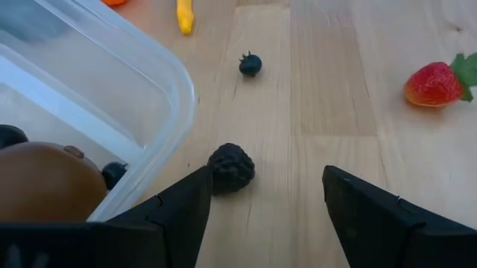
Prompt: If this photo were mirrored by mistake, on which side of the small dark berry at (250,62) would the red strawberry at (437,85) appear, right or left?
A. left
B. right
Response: A

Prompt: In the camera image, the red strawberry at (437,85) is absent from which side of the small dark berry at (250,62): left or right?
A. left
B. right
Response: A

